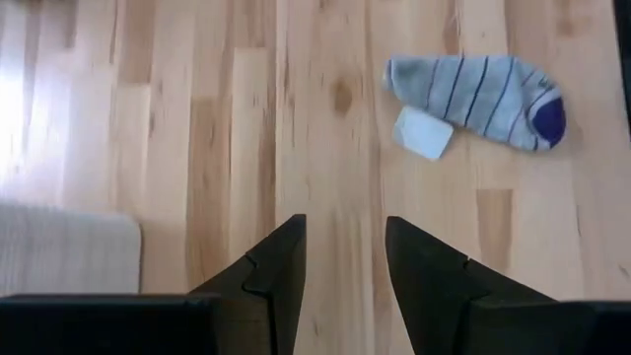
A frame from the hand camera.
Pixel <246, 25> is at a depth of 0.332 m.
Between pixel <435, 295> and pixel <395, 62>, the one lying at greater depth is pixel <395, 62>.
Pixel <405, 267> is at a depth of 0.087 m.
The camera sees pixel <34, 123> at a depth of 0.338 m.
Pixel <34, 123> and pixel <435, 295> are 0.433 m apart.
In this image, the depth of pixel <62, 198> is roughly 0.324 m.
